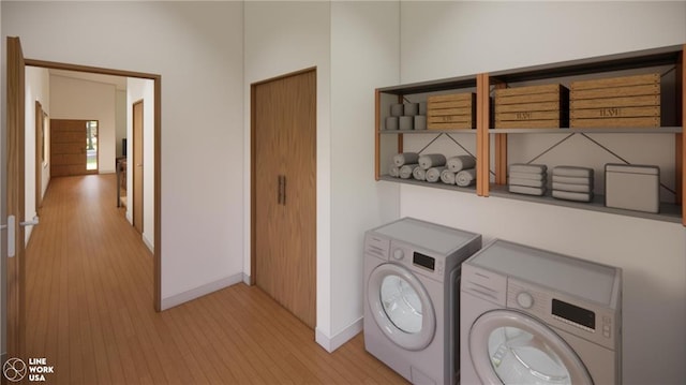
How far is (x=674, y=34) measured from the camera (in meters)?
1.56

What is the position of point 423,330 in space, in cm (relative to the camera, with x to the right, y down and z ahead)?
(48, 82, 192)

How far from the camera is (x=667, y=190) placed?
1.61 m

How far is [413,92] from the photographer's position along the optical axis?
2.64 metres

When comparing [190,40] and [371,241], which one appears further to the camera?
[190,40]

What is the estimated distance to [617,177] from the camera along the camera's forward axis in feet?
4.92

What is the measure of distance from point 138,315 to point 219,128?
1798mm

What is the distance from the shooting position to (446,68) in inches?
95.7

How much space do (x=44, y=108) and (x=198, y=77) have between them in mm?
8529

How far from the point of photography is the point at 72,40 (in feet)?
7.32

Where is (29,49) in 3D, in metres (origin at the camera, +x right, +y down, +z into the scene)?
(-2.03, -0.92, 2.09)

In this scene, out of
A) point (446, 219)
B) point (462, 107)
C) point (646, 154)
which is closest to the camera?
point (646, 154)

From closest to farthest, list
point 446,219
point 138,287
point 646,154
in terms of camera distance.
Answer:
point 646,154
point 446,219
point 138,287

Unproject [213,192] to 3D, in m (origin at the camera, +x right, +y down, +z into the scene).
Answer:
(-1.26, 0.00, 3.13)

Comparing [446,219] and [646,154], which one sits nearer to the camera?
[646,154]

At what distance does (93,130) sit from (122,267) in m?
10.2

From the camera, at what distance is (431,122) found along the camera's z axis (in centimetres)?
226

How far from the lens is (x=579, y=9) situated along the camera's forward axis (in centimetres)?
181

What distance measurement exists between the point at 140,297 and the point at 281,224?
5.08 ft

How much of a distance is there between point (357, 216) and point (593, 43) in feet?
5.83

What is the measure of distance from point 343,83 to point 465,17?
0.99 m

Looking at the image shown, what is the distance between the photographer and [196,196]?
3014mm
